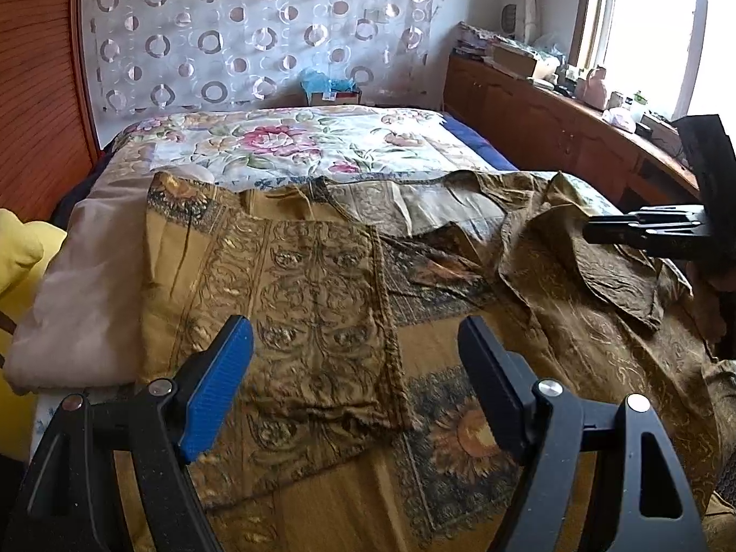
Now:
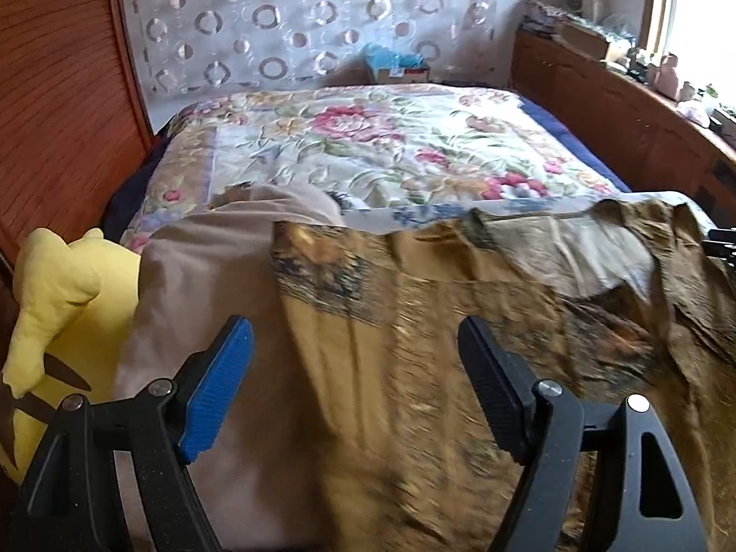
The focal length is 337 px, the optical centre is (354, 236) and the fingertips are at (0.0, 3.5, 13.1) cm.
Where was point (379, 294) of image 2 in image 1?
[217, 220]
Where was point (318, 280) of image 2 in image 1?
[173, 205]
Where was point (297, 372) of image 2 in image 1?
[144, 256]
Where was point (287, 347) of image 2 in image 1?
[142, 241]
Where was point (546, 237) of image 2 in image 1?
[383, 195]
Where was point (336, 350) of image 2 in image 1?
[173, 243]
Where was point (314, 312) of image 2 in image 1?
[165, 221]
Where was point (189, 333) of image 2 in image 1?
[92, 243]
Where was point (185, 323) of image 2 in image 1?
[91, 238]
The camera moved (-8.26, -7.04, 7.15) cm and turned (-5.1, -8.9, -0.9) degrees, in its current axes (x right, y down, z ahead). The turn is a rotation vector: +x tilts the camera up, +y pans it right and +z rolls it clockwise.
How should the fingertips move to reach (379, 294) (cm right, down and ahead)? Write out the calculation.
Same point in image 1: (217, 220)
Lens distortion: too large to triangulate
Depth ~ 19.0 cm
Right of the camera = (x - centre x) * depth / focal length = (379 - 354) * 19.0 / 337 = 1.4 cm
Down from the camera = (y - centre y) * depth / focal length = (294 - 236) * 19.0 / 337 = 3.3 cm
From the fingertips = (right, down, depth) - fingertips = (1.4, 3.3, 19.0) - (0.0, 3.5, 13.1) = (1.4, -0.2, 5.9) cm
Would closing now pinch that exact spot? no
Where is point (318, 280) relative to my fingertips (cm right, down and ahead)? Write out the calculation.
Same point in image 1: (173, 205)
Lens distortion: large, but it mostly cancels out here
Without the rotation = (173, 205) rotated by (5.1, 8.9, 0.9) degrees = (235, 175)
Disparity in y = 175 - 280 = -105 px
Pixels from centre = 175 - 236 = -61 px
Depth = (focal length * move down - pixels from centre * move ahead) / disparity = (337 * (-7.04) - (-61) * 7.15) / (-105) = (-2372.48 - (-436.15)) / (-105) = -1936.33 / (-105) = 18.4 cm
Right of the camera = (x - centre x) * depth / focal length = (318 - 354) * 18.4 / 337 = -2.0 cm
Down from the camera = (y - centre y) * depth / focal length = (280 - 236) * 18.4 / 337 = 2.4 cm
From the fingertips = (right, down, depth) - fingertips = (-2.0, 2.4, 18.4) - (0.0, 3.5, 13.1) = (-2.0, -1.1, 5.3) cm
Would closing now pinch that exact spot? no
